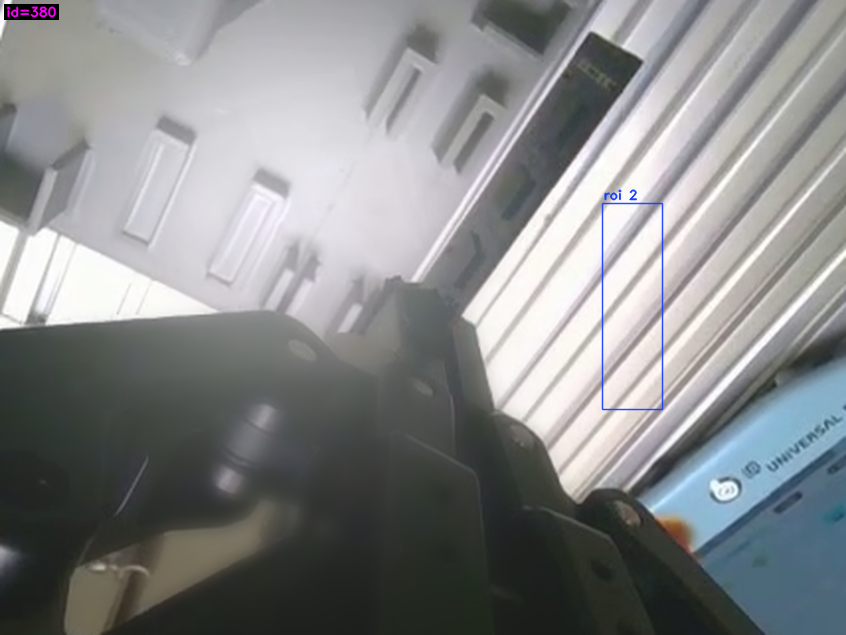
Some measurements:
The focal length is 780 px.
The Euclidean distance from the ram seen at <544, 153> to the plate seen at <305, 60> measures 221 mm.
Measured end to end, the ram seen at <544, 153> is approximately 55 mm.
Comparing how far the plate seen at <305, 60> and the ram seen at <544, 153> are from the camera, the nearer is the ram.
